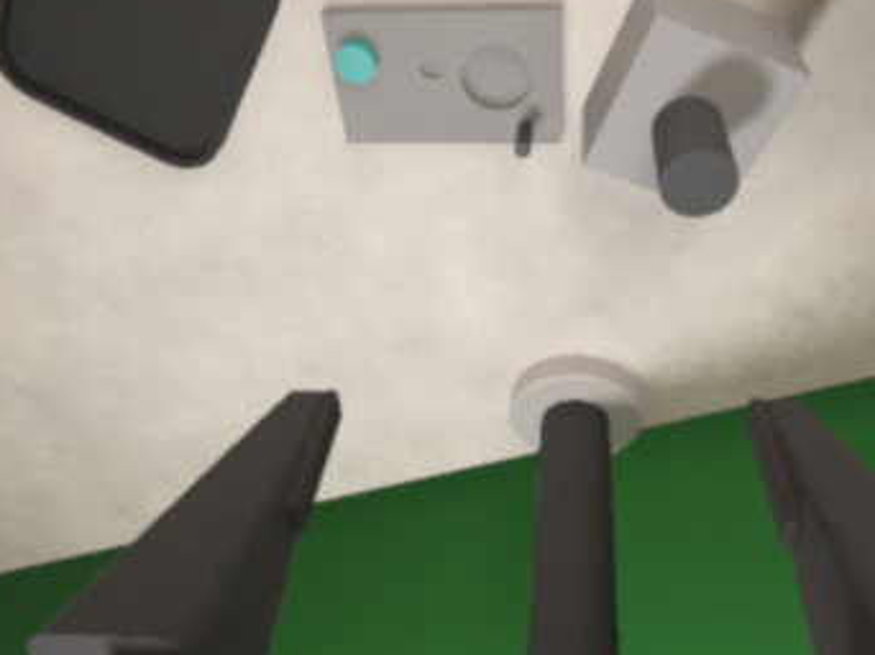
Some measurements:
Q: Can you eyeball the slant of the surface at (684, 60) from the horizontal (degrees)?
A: 0
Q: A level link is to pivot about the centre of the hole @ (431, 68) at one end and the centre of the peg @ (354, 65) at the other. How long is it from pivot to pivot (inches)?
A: 1.4
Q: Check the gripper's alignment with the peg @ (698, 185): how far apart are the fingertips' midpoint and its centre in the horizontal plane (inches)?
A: 3.1
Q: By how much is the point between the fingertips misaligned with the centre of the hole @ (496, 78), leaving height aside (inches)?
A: 2.7
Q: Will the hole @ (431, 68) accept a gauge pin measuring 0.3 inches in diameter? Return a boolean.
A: True
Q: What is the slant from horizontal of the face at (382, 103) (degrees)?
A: 0
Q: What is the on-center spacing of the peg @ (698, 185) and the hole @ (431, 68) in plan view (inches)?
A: 4.6
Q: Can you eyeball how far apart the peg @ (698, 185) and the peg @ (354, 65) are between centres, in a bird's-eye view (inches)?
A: 6.0
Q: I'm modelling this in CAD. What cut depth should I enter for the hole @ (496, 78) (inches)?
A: 0.2
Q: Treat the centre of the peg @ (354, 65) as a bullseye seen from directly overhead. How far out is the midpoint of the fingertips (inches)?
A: 4.4
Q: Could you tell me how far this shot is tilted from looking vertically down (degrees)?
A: 45
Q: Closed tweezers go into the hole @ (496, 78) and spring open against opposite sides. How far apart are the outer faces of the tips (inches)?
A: 1.4
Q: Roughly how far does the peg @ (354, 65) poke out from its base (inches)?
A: 0.3
